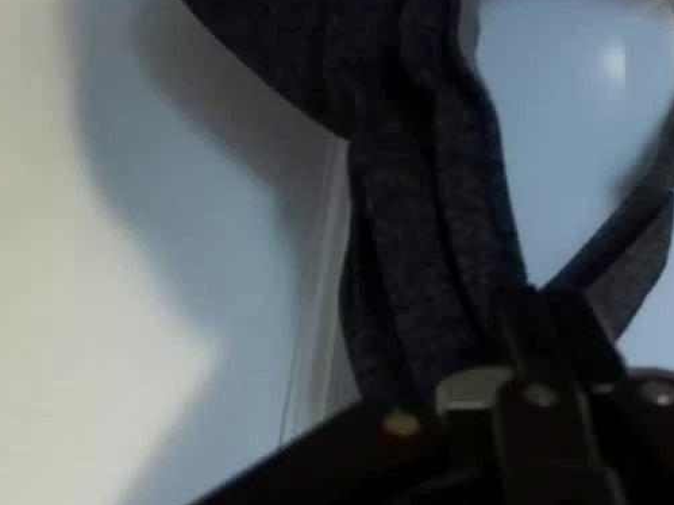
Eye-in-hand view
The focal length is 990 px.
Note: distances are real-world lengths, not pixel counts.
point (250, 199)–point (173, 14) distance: 0.10m
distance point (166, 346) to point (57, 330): 0.03m
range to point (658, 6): 0.35m
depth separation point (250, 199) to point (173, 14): 0.06m
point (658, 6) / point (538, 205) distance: 0.11m
